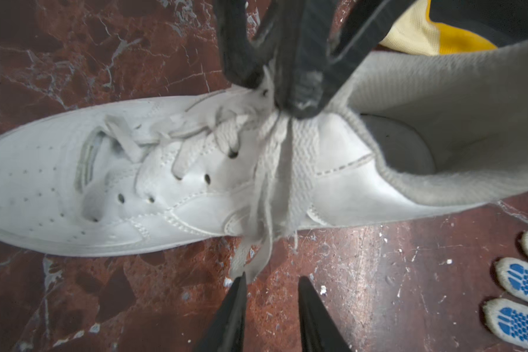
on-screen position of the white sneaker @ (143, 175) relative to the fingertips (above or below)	Above.
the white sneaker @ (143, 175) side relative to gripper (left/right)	Left.
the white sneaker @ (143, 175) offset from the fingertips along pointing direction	0.8 centimetres.
